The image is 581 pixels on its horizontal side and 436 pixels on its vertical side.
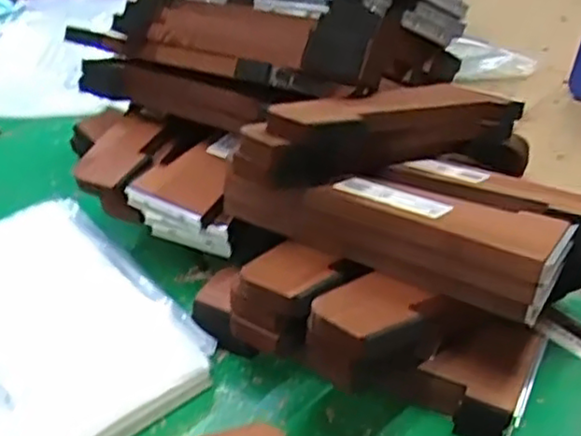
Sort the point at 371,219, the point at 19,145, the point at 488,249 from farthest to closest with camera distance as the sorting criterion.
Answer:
the point at 19,145
the point at 371,219
the point at 488,249

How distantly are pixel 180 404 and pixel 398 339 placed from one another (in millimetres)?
193

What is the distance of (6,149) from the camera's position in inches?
30.60

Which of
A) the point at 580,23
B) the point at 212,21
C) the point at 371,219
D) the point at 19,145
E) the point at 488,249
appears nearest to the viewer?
the point at 488,249

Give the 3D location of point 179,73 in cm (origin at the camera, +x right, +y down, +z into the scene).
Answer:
(-9.6, -12.3, 60.5)

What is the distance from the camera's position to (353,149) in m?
0.495

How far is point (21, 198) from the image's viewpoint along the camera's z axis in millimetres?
717

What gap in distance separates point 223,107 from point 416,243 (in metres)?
0.228

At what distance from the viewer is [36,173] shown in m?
0.745

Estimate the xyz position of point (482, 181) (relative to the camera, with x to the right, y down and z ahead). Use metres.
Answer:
(0.144, -0.025, 0.515)

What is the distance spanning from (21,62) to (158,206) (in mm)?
493

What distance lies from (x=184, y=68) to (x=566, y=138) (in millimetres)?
399

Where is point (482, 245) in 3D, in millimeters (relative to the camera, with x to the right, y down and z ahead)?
(113, 17, 399)

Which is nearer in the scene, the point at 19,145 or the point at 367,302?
the point at 367,302

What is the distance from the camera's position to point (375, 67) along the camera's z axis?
0.754m

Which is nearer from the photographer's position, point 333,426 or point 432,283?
point 432,283

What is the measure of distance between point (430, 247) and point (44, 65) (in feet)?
2.225

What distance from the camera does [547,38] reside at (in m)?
1.017

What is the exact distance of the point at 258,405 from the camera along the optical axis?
1.629 feet

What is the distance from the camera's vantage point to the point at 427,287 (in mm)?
432

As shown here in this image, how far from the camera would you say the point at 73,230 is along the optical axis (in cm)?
63.1

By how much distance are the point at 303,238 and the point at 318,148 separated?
0.067 m

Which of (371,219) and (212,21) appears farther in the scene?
(212,21)
